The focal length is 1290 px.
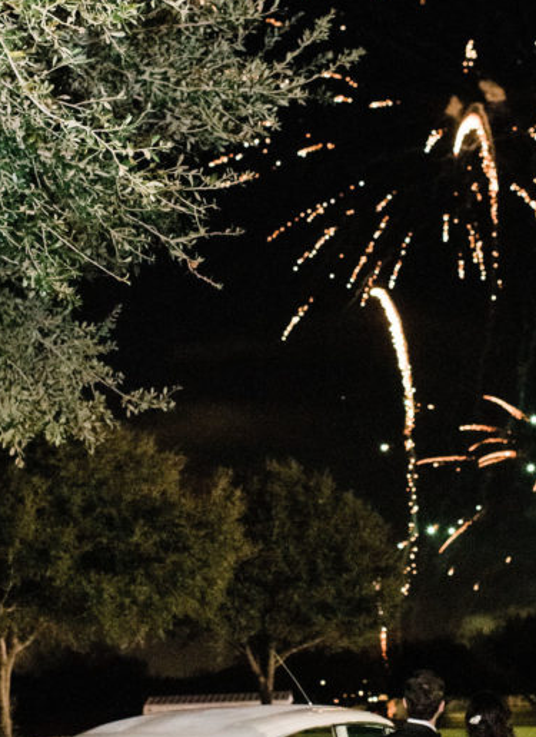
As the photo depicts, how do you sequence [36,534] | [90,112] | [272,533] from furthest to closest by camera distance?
1. [272,533]
2. [36,534]
3. [90,112]

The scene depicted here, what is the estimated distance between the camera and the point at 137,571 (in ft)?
89.4

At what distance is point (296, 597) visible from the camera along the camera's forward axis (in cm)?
4686

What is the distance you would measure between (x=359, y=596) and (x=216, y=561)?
18588 mm

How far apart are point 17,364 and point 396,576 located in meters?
39.6

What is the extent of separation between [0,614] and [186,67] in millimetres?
18325

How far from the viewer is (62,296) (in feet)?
27.4

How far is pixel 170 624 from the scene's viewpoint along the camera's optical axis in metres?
28.9

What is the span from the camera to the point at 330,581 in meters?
46.9

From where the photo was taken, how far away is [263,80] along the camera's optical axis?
9.48 metres

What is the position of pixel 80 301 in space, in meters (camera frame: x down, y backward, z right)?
(-0.46, -8.97, -1.29)

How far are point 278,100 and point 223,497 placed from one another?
23.7 m

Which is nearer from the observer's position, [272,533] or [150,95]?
[150,95]

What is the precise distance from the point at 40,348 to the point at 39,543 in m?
16.1

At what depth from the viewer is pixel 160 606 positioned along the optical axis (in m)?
27.8

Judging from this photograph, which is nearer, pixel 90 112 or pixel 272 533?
pixel 90 112

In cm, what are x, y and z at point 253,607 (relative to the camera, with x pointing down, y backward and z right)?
(883, -4748, -53)

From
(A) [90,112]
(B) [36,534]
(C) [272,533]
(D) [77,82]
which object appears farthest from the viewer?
(C) [272,533]

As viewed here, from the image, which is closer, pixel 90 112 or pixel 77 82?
pixel 90 112

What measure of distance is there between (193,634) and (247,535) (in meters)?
4.66

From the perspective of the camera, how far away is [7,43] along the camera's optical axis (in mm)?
6617

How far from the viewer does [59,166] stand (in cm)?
751

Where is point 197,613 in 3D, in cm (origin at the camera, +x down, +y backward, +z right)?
(569, -2990, -163)
